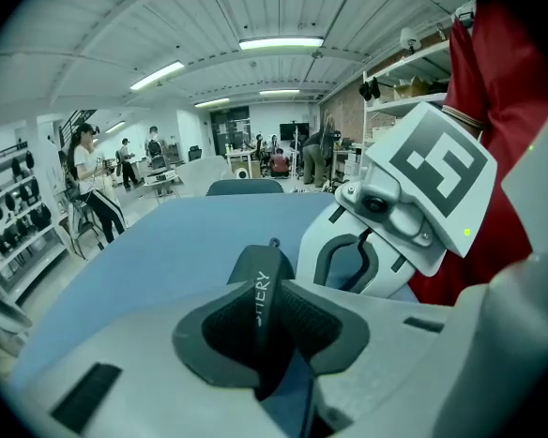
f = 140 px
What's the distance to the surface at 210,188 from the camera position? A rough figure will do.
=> 54 cm
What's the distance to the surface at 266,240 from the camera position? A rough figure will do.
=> 27 cm
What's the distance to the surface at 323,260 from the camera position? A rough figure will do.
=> 12 cm
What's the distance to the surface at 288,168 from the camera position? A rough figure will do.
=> 371 cm
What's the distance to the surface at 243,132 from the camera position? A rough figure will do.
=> 484 cm
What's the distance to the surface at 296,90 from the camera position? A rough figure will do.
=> 338 cm
